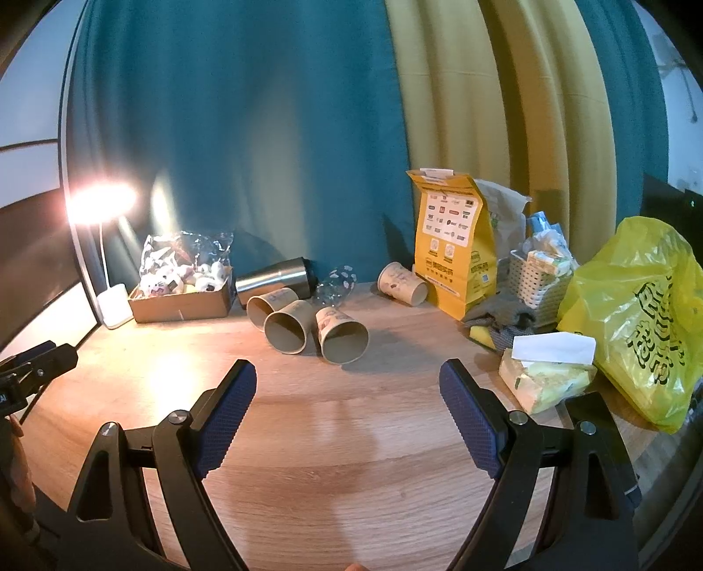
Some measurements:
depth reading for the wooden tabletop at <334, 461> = 0.242 meters
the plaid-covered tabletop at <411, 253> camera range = Can't see any plaid-covered tabletop
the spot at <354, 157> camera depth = 0.525 meters
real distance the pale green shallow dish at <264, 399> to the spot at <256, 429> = No pale green shallow dish in this image
